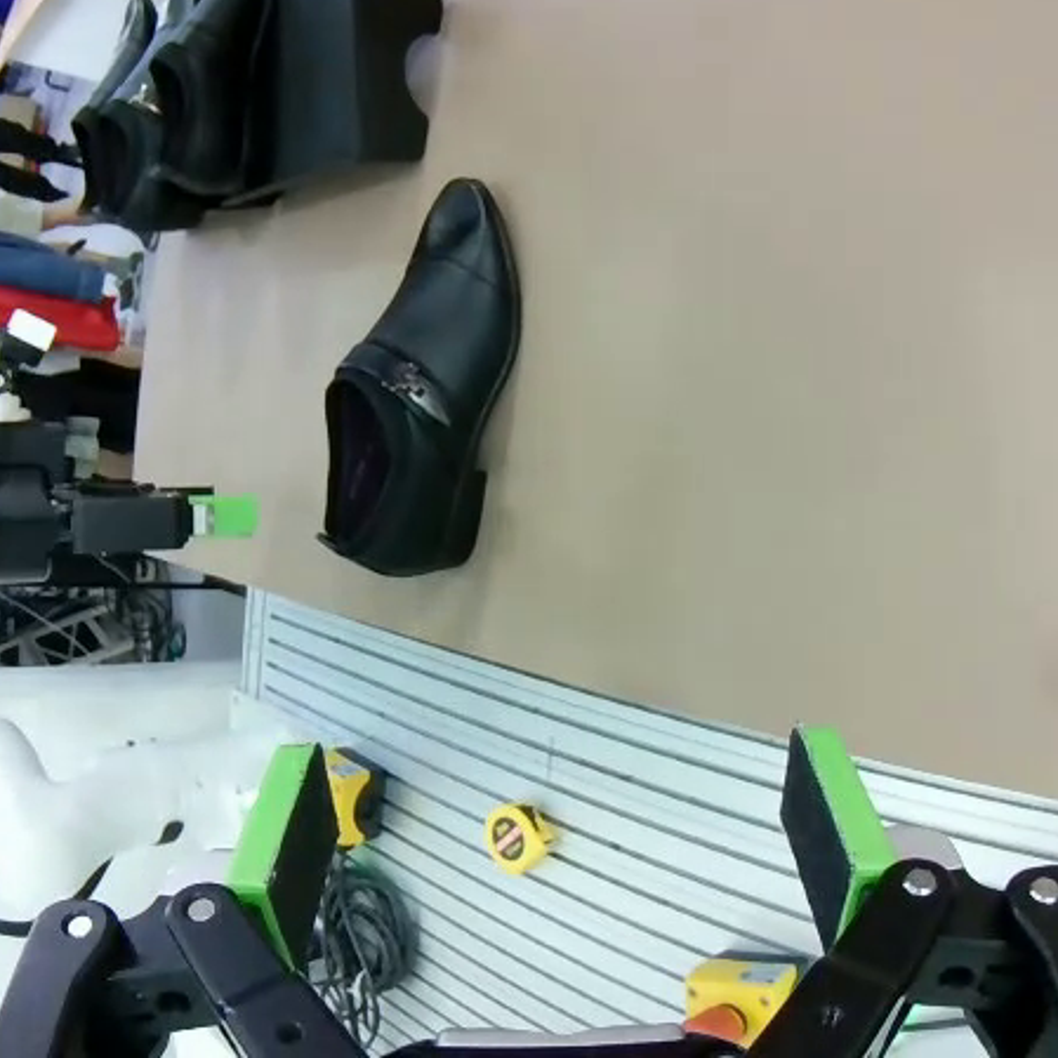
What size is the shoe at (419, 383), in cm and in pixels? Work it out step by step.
Real span ≈ 27.4 cm
Opposite edges: (378, 570), (464, 179)
Span in pixels = √((464 - 378)² + (570 - 179)²) = 400 px
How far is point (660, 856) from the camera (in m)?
0.63
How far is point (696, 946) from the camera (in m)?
0.61
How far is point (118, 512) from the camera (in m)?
0.42
